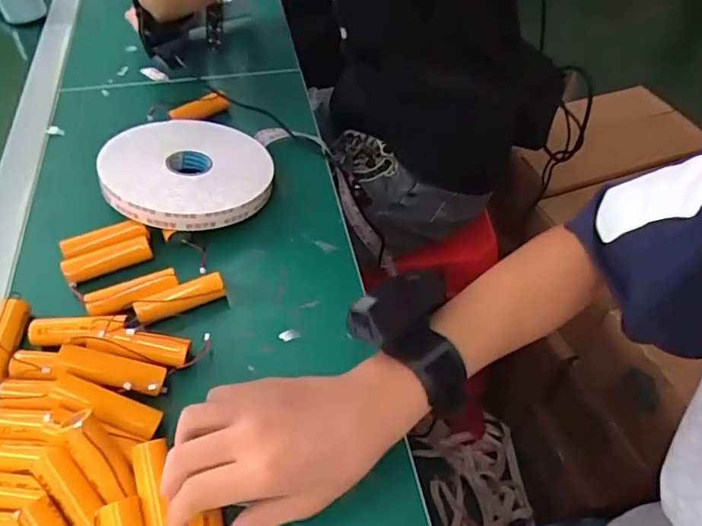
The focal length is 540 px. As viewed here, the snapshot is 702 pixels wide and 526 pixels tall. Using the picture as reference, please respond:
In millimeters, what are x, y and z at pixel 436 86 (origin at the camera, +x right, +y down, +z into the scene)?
(99, -203, 610)

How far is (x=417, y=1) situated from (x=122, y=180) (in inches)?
19.19

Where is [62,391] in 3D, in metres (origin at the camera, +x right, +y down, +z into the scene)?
(-0.190, 0.085, 0.367)

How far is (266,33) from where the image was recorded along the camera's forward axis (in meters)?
0.805

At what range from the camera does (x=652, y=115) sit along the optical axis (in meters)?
1.011

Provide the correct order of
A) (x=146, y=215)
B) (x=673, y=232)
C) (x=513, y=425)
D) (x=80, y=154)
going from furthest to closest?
(x=513, y=425)
(x=80, y=154)
(x=146, y=215)
(x=673, y=232)

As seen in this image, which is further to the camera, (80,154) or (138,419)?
(80,154)

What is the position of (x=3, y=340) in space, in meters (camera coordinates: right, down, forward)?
(-0.257, 0.058, 0.415)

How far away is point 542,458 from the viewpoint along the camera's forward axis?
1.024 m

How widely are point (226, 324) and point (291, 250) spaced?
0.311ft

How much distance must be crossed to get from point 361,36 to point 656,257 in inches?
25.10

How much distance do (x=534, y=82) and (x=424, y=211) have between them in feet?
0.734

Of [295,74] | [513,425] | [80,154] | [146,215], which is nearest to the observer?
[146,215]

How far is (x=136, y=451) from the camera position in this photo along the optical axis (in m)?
0.344

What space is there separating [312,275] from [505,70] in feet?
1.248

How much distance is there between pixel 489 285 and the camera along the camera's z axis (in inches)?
15.25

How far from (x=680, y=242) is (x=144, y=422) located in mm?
365

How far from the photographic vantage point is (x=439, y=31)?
2.762 feet

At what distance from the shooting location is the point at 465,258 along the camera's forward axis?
776mm

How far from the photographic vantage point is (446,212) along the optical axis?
697 mm

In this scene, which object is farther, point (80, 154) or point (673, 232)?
point (80, 154)

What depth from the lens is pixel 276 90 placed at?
2.391 feet

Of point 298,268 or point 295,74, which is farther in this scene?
point 295,74
